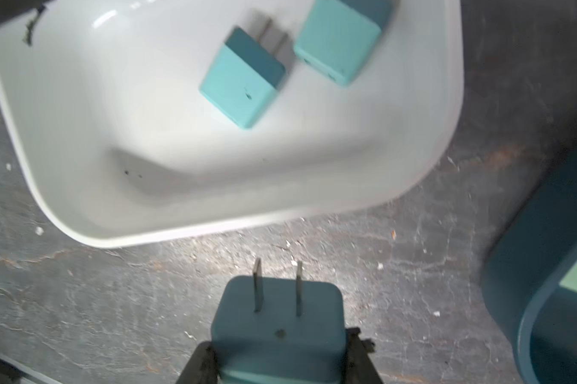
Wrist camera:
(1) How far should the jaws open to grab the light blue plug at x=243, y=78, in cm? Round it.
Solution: 4 cm
